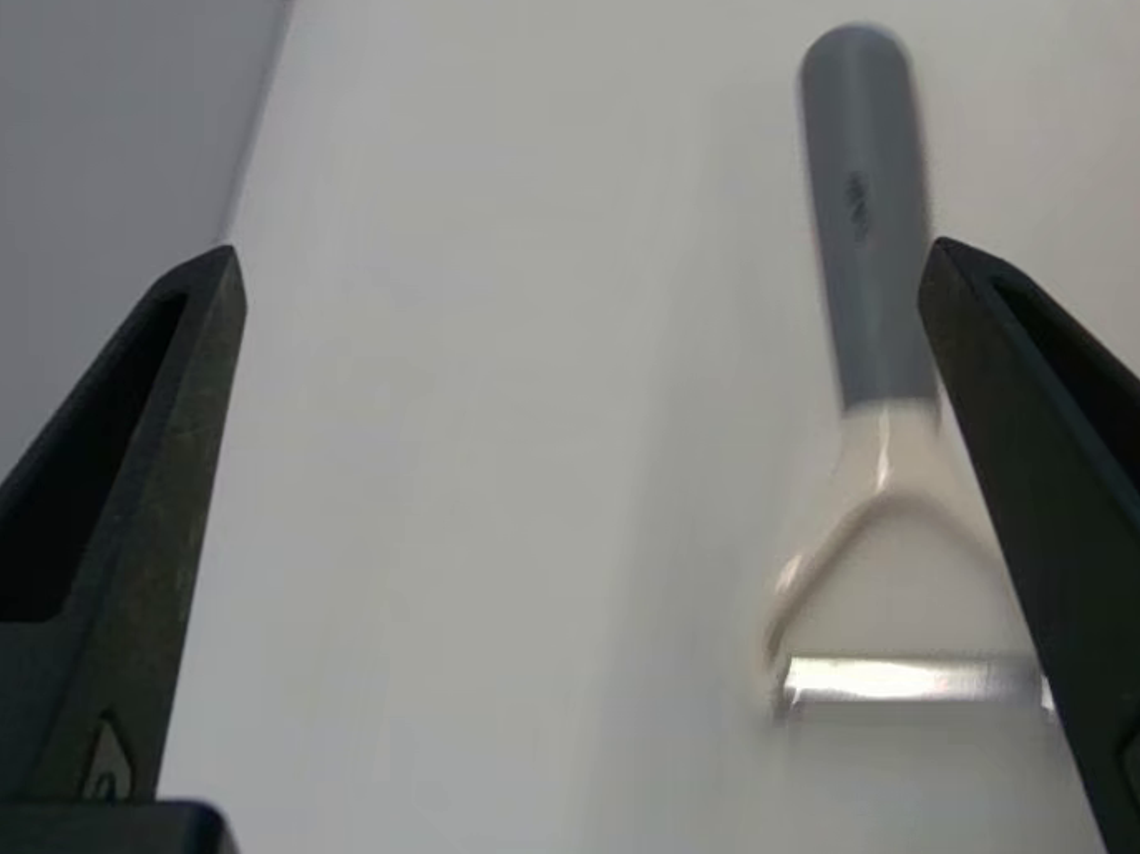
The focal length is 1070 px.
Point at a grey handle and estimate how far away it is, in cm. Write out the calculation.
Location: (862, 136)
Endpoints: (816, 221), (927, 207)
Apparent span = √((927 − 816)² + (221 − 207)²) = 112 px
Physical span ≈ 2.3 cm
Distance from the camera = focal length × physical span ÷ apparent span = 1070 × 2.3 ÷ 112 = 22.0 cm
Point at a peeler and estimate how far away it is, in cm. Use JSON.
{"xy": [898, 476], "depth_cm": 22.1}
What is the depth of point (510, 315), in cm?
27.3
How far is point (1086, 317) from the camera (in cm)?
21.5
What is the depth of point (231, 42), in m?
0.321
